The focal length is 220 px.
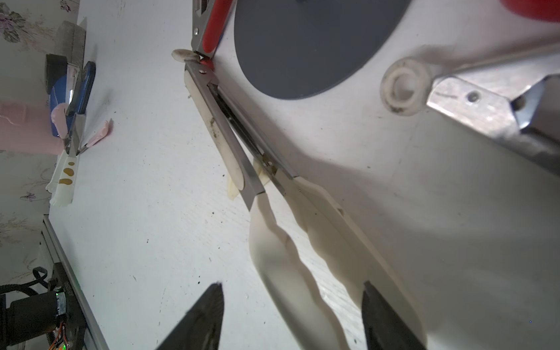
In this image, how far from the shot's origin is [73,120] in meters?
0.44

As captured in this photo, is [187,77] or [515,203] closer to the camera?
[515,203]

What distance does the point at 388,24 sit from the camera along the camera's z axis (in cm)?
11.6

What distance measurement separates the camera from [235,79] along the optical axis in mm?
193

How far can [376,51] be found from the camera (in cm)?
12.1

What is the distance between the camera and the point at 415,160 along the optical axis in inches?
4.28

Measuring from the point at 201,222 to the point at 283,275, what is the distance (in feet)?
0.45

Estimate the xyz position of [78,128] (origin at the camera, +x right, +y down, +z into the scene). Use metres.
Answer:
(-0.383, -0.082, 0.442)

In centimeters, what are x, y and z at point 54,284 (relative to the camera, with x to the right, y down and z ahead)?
(-43.9, 19.9, 46.0)

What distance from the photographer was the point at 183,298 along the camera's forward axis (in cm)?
22.2

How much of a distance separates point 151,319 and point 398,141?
0.30 meters

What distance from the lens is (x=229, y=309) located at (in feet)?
0.60

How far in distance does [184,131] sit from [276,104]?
0.392 feet

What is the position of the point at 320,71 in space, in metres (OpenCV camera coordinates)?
(0.026, -0.061, 0.139)

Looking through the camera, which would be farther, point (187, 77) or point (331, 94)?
point (187, 77)

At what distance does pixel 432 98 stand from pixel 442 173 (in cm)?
3.4

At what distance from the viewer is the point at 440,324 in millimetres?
101

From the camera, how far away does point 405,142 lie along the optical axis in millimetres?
112

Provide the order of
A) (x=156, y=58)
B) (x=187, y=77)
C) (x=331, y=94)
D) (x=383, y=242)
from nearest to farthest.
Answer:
(x=383, y=242)
(x=331, y=94)
(x=187, y=77)
(x=156, y=58)

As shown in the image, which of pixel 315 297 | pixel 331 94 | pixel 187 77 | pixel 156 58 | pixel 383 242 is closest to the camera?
pixel 315 297

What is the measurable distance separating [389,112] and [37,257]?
90.8 centimetres

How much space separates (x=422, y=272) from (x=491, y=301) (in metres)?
0.03

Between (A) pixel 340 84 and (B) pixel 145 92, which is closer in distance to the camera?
(A) pixel 340 84
